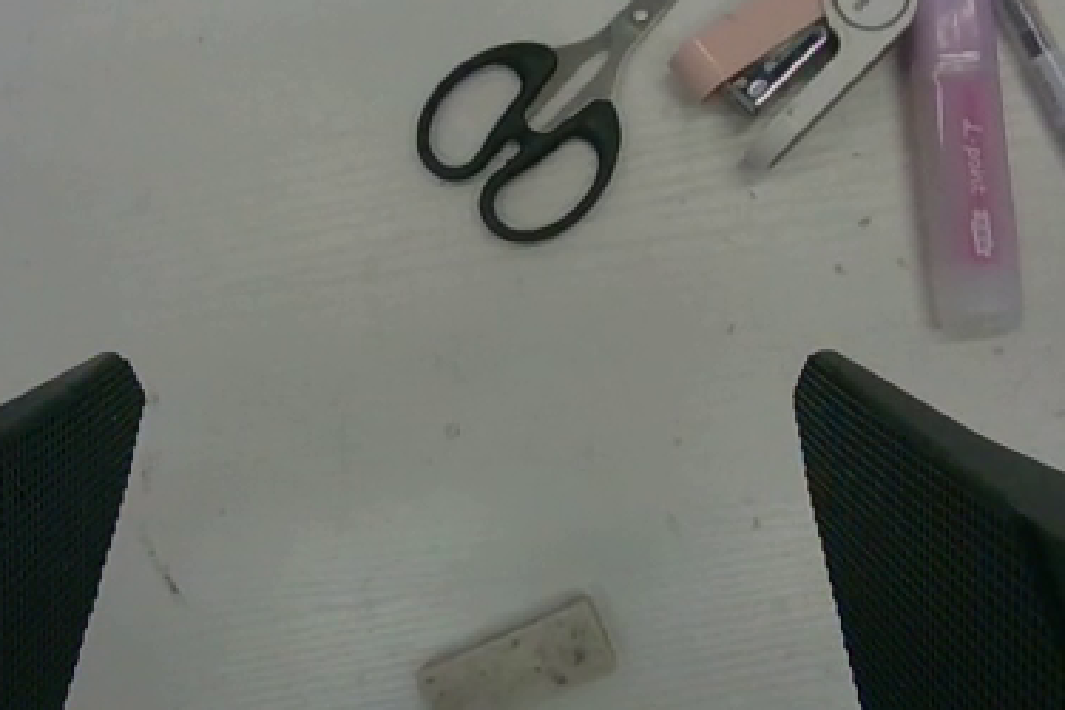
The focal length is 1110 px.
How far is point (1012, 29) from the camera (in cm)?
32.3
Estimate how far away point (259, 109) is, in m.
0.34
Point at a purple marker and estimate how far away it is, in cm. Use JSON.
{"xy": [955, 83], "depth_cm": 30.8}
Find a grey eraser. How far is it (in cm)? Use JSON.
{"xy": [549, 654], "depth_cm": 30.8}
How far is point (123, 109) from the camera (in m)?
0.35
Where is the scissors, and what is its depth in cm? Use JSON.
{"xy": [543, 69], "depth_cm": 33.2}
